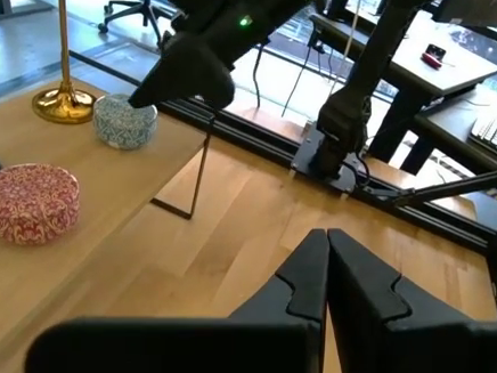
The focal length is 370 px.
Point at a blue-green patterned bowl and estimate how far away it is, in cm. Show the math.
Position in the image: (124, 124)
Opposite edges: (94, 121), (156, 121)
Size in pixels = 156 - 94 = 62 px
Actual size ≈ 6.1 cm
Distance = focal length * actual size / size in pixels = 370 * 6.1 / 62 = 36.4 cm
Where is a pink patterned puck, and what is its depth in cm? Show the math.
Position in the image: (29, 193)
Opposite edges: (29, 164), (29, 244)
Size in pixels = 244 - 164 = 80 px
Actual size ≈ 6.2 cm
Distance = focal length * actual size / size in pixels = 370 * 6.2 / 80 = 28.7 cm
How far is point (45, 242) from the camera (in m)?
0.28
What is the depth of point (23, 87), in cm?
192.7
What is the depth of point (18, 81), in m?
1.95
